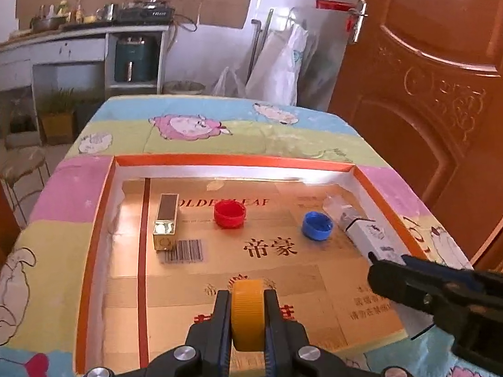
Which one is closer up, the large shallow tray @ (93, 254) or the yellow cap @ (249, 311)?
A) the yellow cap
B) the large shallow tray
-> A) the yellow cap
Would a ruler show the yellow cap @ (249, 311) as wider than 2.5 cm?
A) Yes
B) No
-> B) No
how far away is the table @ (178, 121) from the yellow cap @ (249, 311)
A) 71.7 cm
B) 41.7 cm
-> B) 41.7 cm
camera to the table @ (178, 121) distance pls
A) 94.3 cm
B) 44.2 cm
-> B) 44.2 cm
